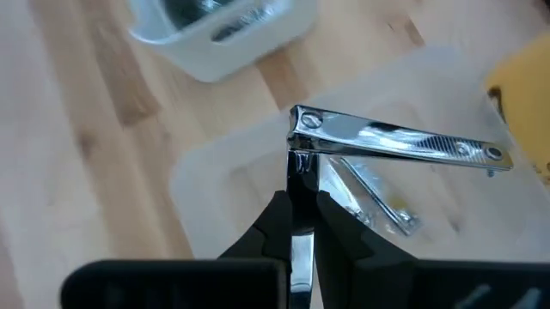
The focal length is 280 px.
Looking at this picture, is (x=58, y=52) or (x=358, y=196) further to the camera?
(x=58, y=52)

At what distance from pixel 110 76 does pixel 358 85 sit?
23.2 cm

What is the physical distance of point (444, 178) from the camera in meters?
0.21

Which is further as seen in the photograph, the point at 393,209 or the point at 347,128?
the point at 393,209

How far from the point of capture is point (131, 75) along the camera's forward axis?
0.26 meters

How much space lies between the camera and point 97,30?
27.6 centimetres

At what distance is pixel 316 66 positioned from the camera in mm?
240

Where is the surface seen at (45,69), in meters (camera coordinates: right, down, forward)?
(-0.230, -0.087, 0.277)

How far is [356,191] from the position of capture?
8.62 inches

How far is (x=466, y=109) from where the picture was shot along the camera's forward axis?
0.22 metres

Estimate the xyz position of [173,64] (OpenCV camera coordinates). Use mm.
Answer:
(-95, -86, 259)

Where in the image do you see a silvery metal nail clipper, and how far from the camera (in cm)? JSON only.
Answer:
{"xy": [391, 141], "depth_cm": 10.4}

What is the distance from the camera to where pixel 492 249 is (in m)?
0.20

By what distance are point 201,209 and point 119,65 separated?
0.533 ft

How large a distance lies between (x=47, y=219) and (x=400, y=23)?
0.36m

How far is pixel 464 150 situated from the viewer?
11.5 cm

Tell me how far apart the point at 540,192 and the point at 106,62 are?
0.38 metres
